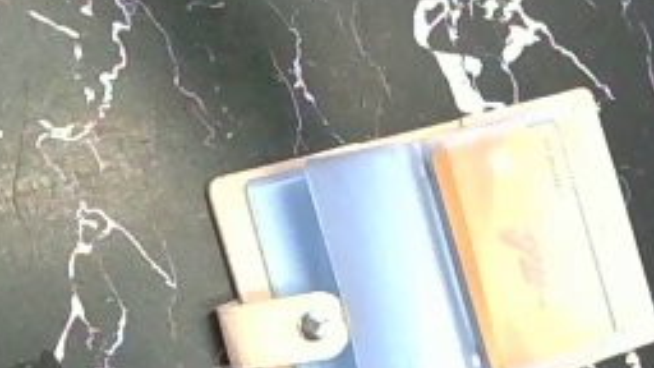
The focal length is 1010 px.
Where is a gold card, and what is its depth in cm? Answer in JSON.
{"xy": [524, 249], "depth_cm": 37.4}
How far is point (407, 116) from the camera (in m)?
0.374
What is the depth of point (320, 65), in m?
0.363
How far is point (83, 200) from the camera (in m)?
0.327
